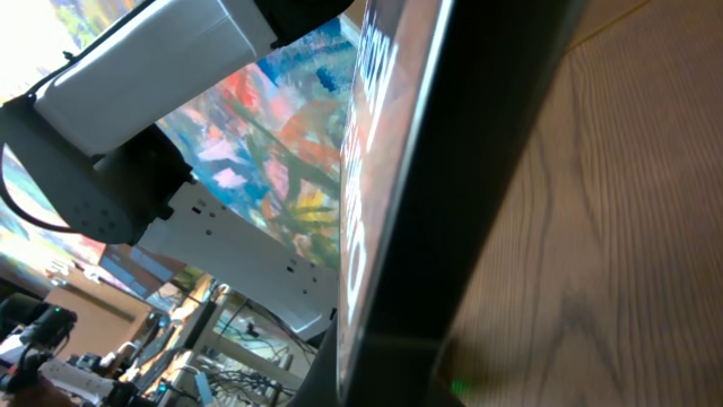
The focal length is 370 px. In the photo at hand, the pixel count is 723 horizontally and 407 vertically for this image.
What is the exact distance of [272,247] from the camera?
1.238ft

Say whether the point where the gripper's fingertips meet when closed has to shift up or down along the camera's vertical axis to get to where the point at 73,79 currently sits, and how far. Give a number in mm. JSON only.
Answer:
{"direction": "up", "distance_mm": 114}

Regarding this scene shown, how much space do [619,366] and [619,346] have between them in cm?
1.7

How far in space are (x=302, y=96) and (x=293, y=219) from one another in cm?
60.0

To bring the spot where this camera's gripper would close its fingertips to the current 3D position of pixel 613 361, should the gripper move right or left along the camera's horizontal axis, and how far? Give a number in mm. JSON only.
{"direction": "right", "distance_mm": 218}

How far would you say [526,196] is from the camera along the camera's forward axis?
50.8 cm

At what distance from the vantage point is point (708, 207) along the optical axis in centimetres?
32.4

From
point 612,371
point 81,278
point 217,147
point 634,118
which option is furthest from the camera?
point 81,278

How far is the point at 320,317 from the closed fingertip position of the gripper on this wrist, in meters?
0.296

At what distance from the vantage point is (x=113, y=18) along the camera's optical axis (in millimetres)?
995

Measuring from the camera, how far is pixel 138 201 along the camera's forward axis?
30.0cm

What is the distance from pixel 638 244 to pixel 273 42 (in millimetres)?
373

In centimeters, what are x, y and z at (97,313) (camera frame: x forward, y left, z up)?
(398.5, 285.9, -122.7)

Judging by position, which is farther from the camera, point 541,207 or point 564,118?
point 564,118

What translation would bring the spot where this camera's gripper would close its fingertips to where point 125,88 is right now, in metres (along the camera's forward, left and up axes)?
(0.143, 0.152, 0.109)

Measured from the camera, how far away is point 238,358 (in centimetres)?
165.3

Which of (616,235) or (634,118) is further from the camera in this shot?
(634,118)

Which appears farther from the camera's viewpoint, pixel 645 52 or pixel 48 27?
pixel 48 27

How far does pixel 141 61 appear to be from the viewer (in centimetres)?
22.6

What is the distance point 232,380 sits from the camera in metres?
2.061

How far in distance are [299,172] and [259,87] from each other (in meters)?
0.315

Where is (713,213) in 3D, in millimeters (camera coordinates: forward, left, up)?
(318, -311, -10)

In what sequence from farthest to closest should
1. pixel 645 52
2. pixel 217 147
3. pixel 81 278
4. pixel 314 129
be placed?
pixel 81 278 > pixel 217 147 > pixel 314 129 > pixel 645 52

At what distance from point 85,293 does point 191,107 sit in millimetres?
3885

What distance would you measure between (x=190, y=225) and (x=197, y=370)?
136.3 cm

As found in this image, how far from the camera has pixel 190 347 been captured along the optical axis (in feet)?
4.960

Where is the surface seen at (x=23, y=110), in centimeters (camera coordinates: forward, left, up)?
(24.5, 22.6, 6.2)
